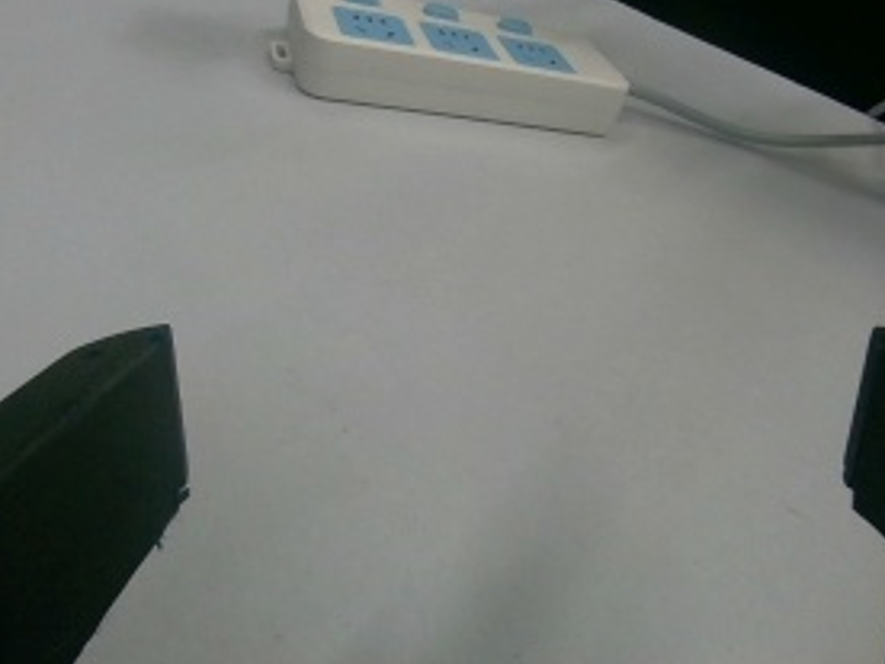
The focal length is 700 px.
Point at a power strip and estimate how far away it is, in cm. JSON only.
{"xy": [379, 49], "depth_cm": 30.0}
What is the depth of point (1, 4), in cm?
29.6
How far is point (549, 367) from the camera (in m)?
0.222
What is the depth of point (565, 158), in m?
0.334
